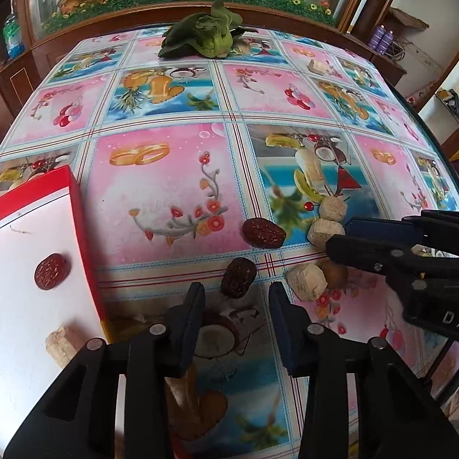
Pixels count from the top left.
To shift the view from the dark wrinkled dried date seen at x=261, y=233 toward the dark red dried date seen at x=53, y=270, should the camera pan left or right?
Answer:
Left
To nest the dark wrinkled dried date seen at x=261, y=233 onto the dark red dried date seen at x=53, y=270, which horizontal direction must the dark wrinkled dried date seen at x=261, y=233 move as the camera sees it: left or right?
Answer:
Left
